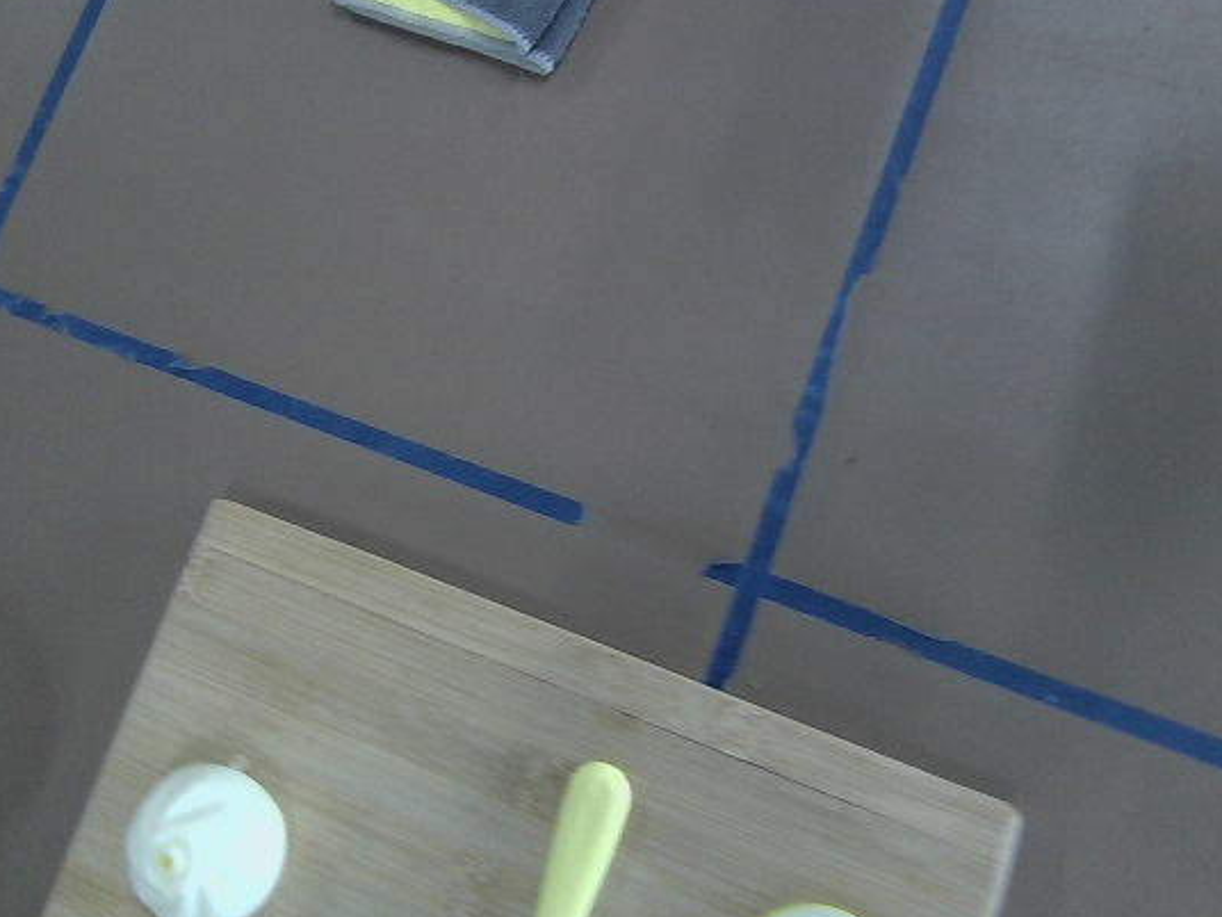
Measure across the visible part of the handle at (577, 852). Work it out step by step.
Actual size ≈ 2.2 cm
Edge pixels: (550, 845), (609, 861)
Apparent size = √((609 − 550)² + (861 − 845)²) = 61 px
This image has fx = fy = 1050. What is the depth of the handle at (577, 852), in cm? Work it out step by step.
Depth = focal length × actual size / apparent size = 1050 × 2.2 / 61 = 37.9 cm
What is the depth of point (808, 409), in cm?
42.0
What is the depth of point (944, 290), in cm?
42.1
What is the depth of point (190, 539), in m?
0.457
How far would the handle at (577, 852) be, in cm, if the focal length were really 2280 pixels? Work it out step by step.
Depth = focal length × actual size / apparent size = 2280 × 2.2 / 61 = 82.2 cm
